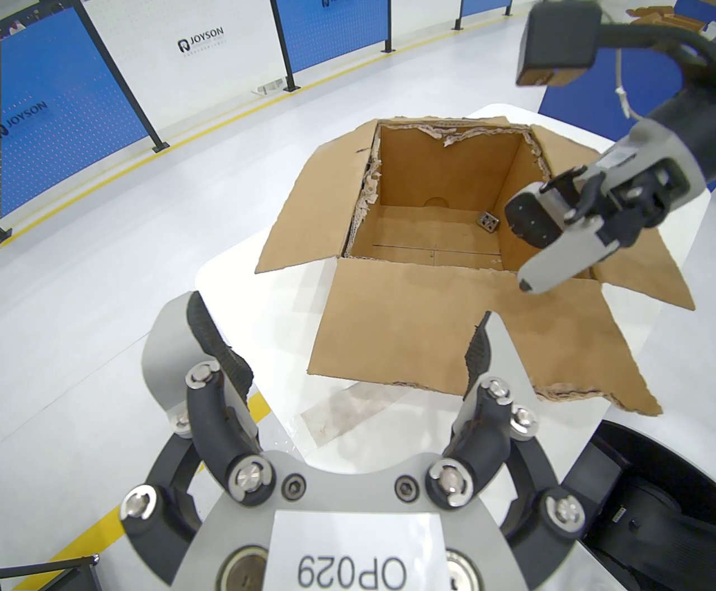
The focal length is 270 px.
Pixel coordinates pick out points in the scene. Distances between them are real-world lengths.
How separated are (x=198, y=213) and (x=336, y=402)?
170.3 cm

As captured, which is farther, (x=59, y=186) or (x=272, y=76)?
(x=272, y=76)

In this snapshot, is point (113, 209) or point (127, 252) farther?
point (113, 209)

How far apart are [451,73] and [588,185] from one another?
10.830 ft

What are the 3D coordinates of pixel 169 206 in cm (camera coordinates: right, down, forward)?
(-115.9, -60.9, 169.8)

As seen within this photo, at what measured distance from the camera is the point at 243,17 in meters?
2.023

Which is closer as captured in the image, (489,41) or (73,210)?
(73,210)

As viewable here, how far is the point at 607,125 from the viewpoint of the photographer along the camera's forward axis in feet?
2.577

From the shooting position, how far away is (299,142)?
1.982 meters

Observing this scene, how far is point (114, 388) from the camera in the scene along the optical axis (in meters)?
1.044

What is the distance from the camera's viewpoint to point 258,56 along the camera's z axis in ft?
7.484

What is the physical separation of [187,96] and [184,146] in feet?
1.400

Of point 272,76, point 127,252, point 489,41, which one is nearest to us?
point 127,252

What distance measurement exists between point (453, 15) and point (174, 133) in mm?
4061

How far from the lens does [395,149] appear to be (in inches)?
16.40

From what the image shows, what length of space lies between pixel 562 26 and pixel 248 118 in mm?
2844

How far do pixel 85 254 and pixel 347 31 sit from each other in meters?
3.208

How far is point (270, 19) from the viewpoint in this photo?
215.5cm

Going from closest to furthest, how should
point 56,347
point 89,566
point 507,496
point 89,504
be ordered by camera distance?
1. point 507,496
2. point 89,566
3. point 89,504
4. point 56,347

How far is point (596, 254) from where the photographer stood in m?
0.147

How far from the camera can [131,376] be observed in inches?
42.03

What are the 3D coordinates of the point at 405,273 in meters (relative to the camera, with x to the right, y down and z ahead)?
(0.054, -0.024, 0.245)

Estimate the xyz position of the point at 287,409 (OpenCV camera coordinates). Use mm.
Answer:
(-74, 136, 333)
